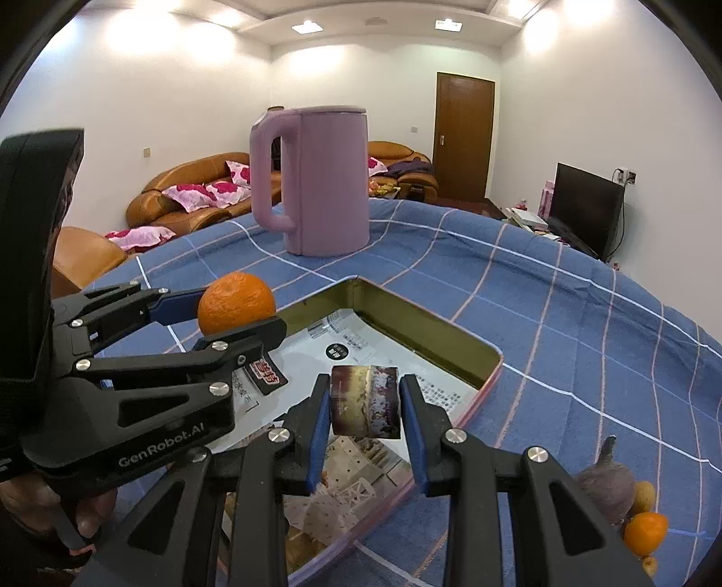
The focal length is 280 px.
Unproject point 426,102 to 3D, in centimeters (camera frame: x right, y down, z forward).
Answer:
(92.0, -305.1, 314.1)

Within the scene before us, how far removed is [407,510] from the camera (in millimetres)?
128

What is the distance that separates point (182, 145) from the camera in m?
2.096

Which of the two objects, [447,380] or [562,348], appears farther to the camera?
[562,348]

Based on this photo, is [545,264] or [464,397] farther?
[545,264]

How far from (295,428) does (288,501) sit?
91 mm

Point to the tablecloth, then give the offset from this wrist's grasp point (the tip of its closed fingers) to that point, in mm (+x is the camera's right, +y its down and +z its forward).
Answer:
(564,334), offset (223, -10, 121)

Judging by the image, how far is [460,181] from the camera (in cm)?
377.4

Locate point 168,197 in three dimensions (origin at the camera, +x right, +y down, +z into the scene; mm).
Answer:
(-1623, -947, 1746)

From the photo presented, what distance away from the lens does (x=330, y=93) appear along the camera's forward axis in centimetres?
323.0

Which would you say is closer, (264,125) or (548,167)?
(264,125)

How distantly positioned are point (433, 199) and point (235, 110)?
290.7 centimetres

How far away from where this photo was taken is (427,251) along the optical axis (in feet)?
1.265

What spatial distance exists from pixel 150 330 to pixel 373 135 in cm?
424.5

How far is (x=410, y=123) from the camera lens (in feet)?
11.084

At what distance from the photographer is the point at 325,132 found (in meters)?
0.296

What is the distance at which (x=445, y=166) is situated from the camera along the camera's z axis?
3689mm

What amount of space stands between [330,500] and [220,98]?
3.984 meters
